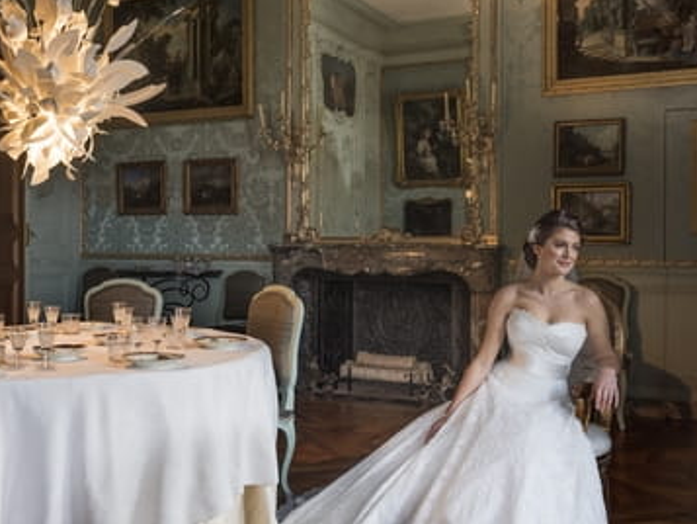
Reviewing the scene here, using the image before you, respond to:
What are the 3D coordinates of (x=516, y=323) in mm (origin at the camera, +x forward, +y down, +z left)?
(3373, 232, -632)

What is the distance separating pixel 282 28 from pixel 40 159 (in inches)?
171

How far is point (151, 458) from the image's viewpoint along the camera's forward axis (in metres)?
2.68

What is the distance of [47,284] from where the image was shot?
7.96m

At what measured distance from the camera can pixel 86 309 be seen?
15.3 ft

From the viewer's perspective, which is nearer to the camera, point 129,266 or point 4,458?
point 4,458

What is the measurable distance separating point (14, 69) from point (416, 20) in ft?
13.8

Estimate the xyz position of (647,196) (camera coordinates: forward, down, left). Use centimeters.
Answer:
(623, -46, -207)

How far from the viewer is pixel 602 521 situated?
9.88 ft

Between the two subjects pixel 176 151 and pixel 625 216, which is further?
pixel 176 151

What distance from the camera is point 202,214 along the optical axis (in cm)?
765

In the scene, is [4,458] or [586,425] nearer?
[4,458]

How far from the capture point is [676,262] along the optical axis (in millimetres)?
6148

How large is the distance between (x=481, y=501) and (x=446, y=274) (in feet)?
12.6

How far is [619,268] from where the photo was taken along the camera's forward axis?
6284mm

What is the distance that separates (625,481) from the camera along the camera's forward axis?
4459 millimetres

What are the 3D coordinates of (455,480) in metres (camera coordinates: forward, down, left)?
(2.99, 0.73, -0.36)

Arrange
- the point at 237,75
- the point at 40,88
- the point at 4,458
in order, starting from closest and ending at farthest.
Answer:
the point at 4,458, the point at 40,88, the point at 237,75

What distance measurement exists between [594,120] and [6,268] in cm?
493

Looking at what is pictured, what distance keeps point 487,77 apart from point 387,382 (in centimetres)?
244

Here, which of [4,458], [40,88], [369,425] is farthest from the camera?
[369,425]

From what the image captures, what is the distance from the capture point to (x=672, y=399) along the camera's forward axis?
243 inches

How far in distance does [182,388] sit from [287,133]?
4.68m
